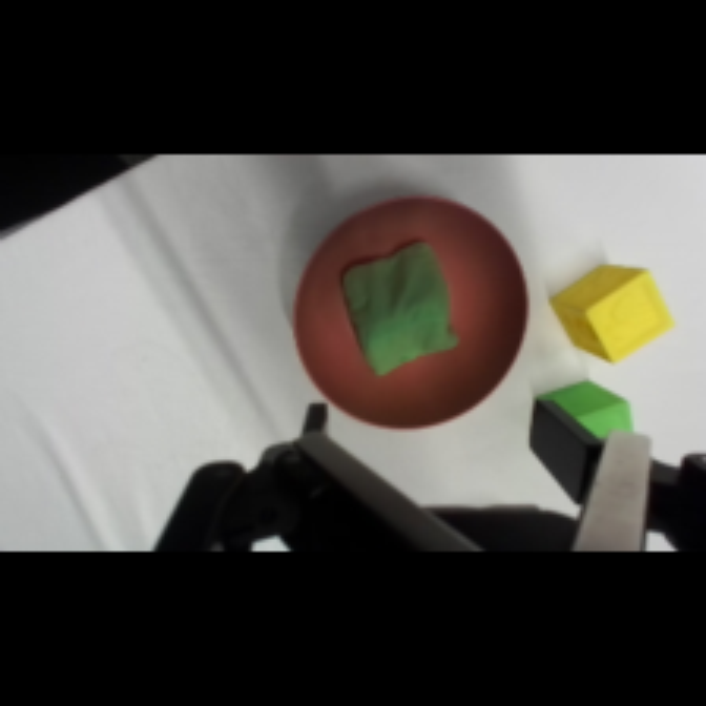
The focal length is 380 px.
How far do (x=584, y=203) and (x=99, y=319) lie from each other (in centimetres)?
42.5

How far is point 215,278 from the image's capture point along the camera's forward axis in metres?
0.32

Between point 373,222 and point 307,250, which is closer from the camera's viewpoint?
point 373,222

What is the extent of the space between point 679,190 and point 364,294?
0.920 ft

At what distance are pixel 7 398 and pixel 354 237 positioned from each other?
0.34 metres

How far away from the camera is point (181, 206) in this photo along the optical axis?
0.31m

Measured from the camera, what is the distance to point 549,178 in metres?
0.31

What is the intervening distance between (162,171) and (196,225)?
0.04 metres

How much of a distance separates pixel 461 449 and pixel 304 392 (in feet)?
0.55

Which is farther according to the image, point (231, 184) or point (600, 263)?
point (600, 263)

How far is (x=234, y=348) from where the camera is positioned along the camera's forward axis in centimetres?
34.2

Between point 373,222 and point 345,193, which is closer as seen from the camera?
point 373,222

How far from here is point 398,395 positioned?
33.3 cm

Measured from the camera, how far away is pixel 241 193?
0.30 m

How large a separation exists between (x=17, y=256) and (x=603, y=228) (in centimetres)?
48.9

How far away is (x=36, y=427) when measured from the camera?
0.35 meters

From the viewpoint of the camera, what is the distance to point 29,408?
0.35 m

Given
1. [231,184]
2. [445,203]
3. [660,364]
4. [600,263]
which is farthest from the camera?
[660,364]

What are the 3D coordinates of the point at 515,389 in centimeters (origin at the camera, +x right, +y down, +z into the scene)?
(15.5, 3.0, 36.8)

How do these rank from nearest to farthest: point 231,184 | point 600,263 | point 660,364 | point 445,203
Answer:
point 445,203 → point 231,184 → point 600,263 → point 660,364

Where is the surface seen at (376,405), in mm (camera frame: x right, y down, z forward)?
(19, 40, 321)

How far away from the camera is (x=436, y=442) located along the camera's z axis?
38.1 centimetres

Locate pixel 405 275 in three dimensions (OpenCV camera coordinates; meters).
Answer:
(0.041, -0.066, 0.305)
